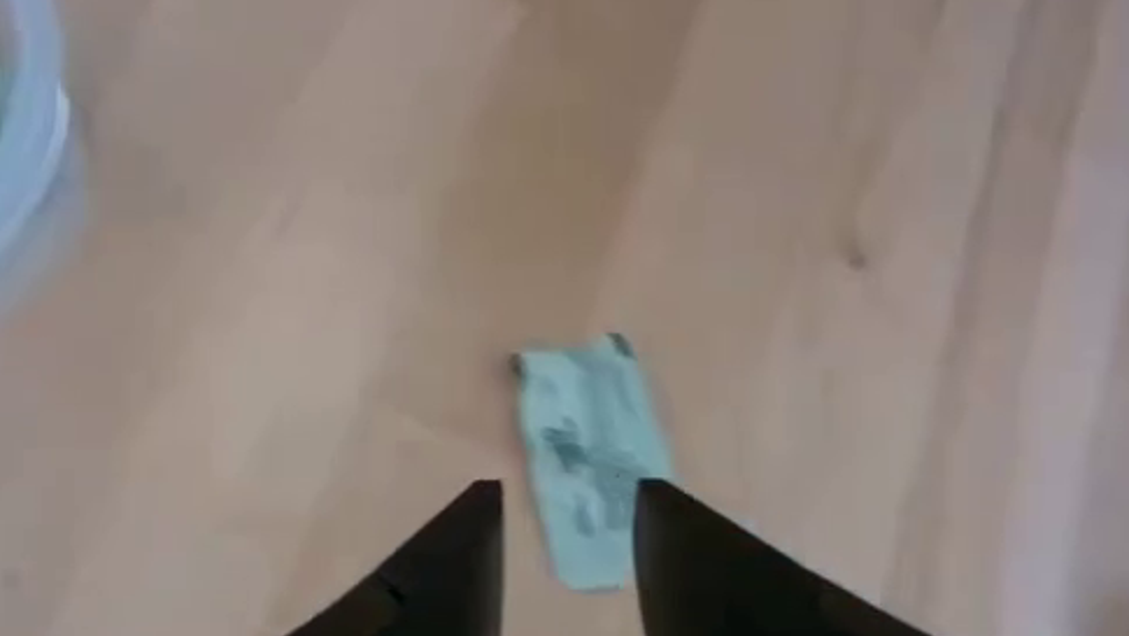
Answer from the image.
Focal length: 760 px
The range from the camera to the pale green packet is 192 millimetres.
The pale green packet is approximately 37 millimetres in width.
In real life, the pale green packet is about 61 millimetres long.
